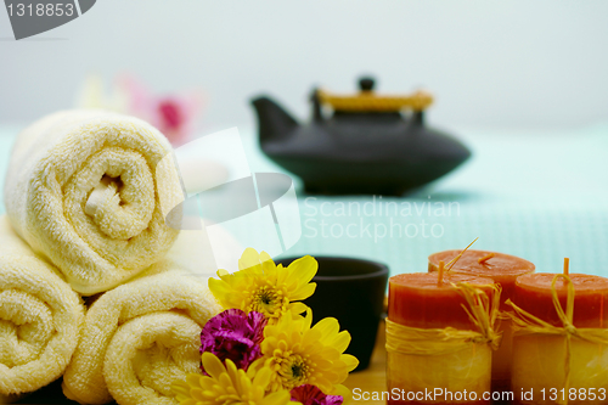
Q: Which sits further from the lens, the raffia tie on candle at column 450, row 335 or the black ceramic cup?
A) the raffia tie on candle
B) the black ceramic cup
A: B
Q: Determine whether the orange candle at column 506, row 281 is narrower than 1 inch.
A) No
B) Yes
A: A
Q: How far is the black ceramic cup at column 350, row 299 located from the raffia tie on candle at column 450, row 335?
A) 3.1 inches
B) 1.8 inches
A: A
Q: Could you tell me the width of the black ceramic cup?
A) 0.6 inches
B) 1.2 inches
C) 0.3 inches
D) 2.4 inches
A: D
Q: Could you tell me how far apart the orange candle at column 506, row 281 and the rolled cream towel at column 145, row 331 really are?
A) 15.7 inches
B) 4.7 inches
C) 7.0 inches
D) 10.5 inches
A: C
